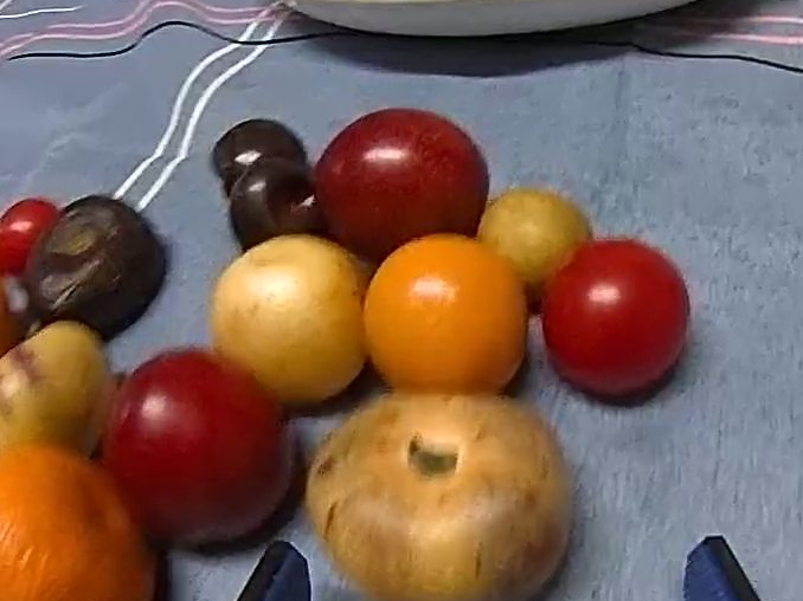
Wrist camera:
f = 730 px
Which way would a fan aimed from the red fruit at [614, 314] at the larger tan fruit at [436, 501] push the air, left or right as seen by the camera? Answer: left
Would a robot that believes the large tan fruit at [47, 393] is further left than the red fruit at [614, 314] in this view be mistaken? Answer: no
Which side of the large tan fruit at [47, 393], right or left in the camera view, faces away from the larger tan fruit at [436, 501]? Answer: left
